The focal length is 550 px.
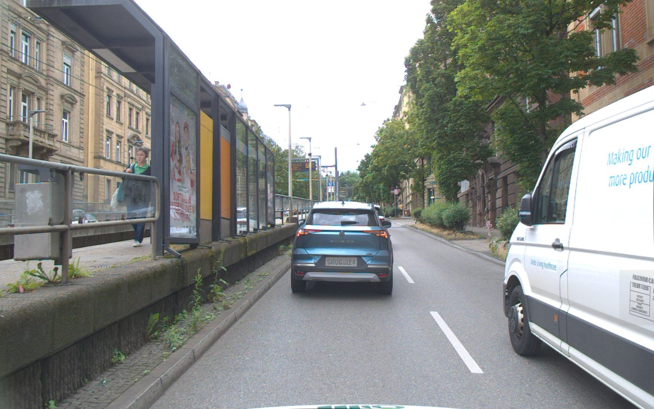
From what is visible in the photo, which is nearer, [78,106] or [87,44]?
[87,44]

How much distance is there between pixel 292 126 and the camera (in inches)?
793

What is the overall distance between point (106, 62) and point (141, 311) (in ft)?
15.8

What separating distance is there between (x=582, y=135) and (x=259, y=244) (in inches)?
302

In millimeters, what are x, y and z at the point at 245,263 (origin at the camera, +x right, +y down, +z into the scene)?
(-1613, 1104, 10181)

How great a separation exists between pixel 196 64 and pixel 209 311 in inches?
128

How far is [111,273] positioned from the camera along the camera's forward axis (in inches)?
193

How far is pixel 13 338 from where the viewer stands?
3.14 meters

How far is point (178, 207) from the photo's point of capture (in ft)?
22.5

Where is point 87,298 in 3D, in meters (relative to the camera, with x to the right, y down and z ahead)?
(-1.79, 0.67, 4.01)

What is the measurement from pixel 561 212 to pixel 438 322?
258 cm

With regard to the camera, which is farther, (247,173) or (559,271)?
(247,173)

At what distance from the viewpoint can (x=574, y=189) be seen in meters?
4.75

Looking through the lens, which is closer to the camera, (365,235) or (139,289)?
(139,289)

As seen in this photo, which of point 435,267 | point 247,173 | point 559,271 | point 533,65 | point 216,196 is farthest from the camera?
point 435,267

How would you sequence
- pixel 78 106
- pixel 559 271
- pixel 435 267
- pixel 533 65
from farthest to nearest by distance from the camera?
pixel 78 106
pixel 435 267
pixel 533 65
pixel 559 271

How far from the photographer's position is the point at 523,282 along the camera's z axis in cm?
626

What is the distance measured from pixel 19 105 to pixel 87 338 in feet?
118

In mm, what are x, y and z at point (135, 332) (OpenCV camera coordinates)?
(-1786, 1133, 4989)

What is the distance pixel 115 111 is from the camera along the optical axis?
4848 centimetres

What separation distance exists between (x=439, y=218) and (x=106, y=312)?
24266 mm

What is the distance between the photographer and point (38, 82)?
36332 mm

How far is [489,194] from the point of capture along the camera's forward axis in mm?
31084
